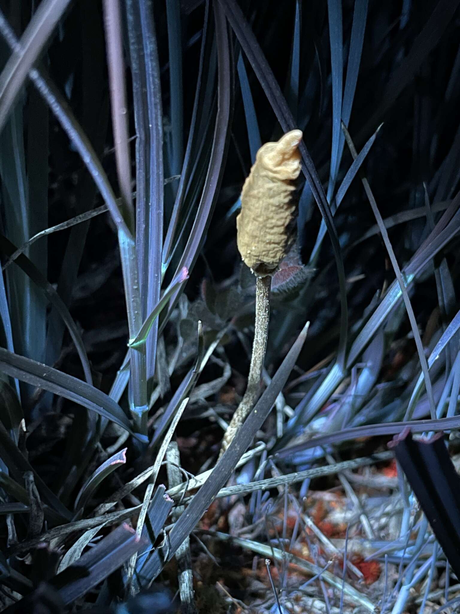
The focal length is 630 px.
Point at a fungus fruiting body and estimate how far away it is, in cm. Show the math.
Pixel: (265, 245)
Edges: (223, 452), (287, 132)
Size in pixels = sqrt((287 - 223)^2 + (452 - 132)^2) = 326 px
Real size ≈ 9.0 cm
Distance = focal length * real size / size in pixels = 630 * 9.0 / 326 = 17.4 cm
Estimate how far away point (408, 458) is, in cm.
19.1
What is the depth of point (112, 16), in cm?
15.7
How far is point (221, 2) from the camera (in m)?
0.179
